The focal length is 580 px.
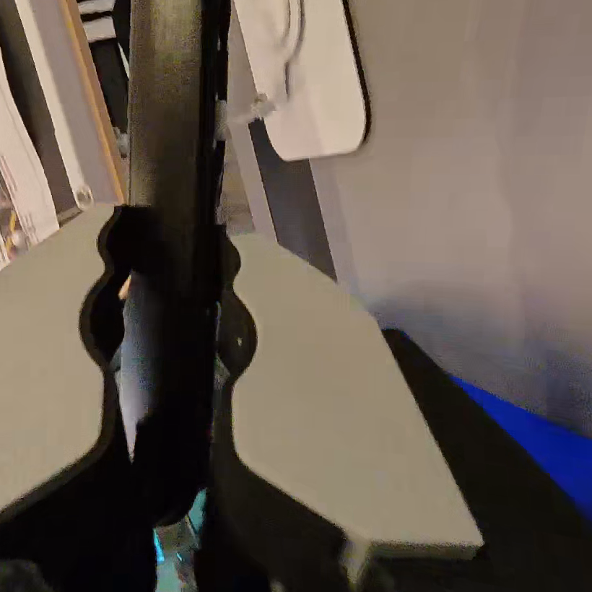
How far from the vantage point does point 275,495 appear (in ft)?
0.228

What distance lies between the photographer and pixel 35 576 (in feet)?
0.183

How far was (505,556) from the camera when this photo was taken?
0.069 m

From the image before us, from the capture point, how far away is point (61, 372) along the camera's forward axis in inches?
3.08

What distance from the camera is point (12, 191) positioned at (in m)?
0.373

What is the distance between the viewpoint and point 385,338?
95 mm

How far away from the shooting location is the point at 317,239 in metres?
0.506
